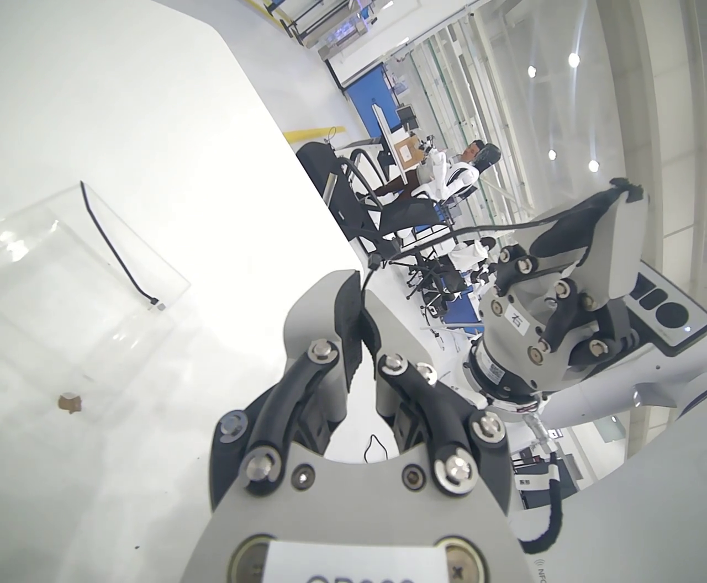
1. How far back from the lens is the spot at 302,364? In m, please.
0.085 m
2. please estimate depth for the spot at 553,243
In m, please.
0.123 m
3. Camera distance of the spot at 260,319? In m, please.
0.313 m
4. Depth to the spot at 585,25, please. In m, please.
3.043 m
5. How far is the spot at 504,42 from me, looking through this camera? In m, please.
4.083 m
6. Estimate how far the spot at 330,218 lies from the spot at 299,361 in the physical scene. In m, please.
0.596 m
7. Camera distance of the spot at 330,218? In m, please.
0.645 m
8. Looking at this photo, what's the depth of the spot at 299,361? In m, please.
0.087 m
